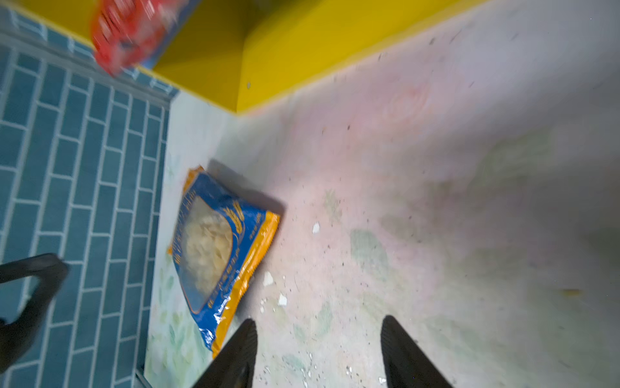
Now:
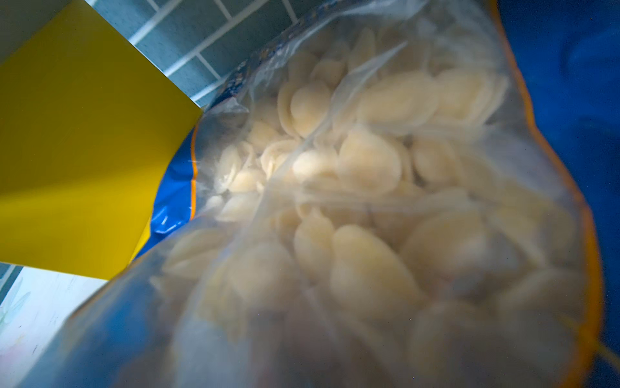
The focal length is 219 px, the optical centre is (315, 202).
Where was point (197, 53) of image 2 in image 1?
out of view
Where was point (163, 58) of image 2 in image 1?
out of view
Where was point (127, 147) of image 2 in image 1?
[220, 29]
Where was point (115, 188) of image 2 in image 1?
[221, 56]
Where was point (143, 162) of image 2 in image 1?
[229, 39]
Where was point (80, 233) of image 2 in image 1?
[214, 81]
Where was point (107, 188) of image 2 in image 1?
[218, 55]
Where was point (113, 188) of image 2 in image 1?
[220, 56]
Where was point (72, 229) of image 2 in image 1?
[211, 78]
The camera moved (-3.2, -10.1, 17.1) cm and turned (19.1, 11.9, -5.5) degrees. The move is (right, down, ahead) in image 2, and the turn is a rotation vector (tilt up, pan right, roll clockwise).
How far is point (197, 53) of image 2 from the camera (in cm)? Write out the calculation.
In image 1: out of view, so can't triangulate
Estimated depth ≈ 27.7 cm
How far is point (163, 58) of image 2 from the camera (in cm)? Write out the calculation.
In image 1: out of view, so can't triangulate
Estimated depth ≈ 28.2 cm
